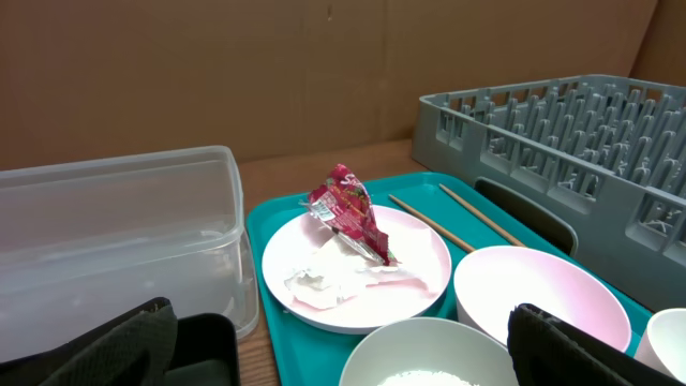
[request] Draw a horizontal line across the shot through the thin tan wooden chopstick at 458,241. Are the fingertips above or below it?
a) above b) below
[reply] b)
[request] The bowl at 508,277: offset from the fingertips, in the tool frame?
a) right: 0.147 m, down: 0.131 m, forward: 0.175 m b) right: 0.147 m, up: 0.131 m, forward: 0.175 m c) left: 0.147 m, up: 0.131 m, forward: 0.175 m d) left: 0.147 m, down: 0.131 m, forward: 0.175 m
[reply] a)
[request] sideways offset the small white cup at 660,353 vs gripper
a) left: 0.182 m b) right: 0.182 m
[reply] b)
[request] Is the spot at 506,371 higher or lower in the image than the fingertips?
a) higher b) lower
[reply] b)
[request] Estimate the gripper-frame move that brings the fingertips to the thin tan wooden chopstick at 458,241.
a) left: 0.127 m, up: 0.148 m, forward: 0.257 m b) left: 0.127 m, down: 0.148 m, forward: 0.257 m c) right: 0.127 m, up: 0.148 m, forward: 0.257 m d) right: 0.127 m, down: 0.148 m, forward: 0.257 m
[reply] d)
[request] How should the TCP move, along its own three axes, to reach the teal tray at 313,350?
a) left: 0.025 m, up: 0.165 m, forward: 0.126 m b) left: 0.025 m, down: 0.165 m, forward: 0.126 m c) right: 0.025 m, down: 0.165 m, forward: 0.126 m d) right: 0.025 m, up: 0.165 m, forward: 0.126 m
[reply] b)
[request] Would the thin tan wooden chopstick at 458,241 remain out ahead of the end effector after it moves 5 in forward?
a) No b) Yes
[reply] b)
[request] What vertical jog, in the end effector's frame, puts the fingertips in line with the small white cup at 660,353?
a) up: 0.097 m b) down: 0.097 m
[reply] b)
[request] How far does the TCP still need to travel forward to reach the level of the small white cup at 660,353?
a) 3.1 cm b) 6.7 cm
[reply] b)
